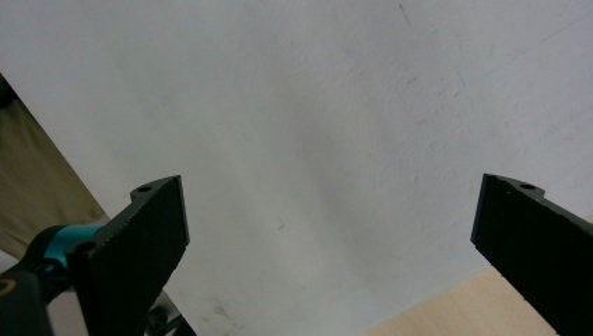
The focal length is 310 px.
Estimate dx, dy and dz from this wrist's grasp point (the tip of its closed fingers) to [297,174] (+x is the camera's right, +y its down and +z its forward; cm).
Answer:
(-0.8, -0.2, 9.1)

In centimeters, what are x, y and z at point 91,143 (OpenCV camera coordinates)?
(-13.6, -1.6, 20.0)

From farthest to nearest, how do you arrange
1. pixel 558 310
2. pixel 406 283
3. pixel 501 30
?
pixel 406 283 → pixel 501 30 → pixel 558 310

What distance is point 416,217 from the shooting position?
8.15 inches

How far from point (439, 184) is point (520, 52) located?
0.312 ft

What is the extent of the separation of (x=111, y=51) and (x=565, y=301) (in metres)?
0.238

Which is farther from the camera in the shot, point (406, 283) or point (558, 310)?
point (406, 283)

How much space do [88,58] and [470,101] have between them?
0.803 ft

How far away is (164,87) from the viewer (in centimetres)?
19.4

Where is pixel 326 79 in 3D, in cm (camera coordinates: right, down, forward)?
(1.9, -5.6, 19.2)

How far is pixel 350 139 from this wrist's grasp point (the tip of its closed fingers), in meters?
0.094

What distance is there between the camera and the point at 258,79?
19.3 cm

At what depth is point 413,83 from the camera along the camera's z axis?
0.192 meters

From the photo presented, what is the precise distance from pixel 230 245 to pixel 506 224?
0.170m

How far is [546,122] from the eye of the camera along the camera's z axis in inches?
7.69

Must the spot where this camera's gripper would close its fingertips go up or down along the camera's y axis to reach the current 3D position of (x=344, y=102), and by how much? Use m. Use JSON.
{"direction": "up", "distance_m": 0.048}

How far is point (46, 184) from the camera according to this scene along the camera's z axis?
221 mm

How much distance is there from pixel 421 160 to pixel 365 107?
51 millimetres

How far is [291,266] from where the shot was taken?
214 mm

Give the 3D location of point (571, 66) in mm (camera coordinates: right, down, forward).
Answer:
(173, -63, 190)

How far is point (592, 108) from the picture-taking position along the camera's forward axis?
194 millimetres

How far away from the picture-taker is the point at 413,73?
0.191 m

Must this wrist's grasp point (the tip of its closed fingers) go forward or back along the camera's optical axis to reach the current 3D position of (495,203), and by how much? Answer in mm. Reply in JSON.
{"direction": "back", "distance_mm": 24}

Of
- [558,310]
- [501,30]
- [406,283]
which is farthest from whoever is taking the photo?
[406,283]

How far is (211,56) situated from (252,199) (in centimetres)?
9.5

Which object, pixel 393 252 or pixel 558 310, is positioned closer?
pixel 558 310
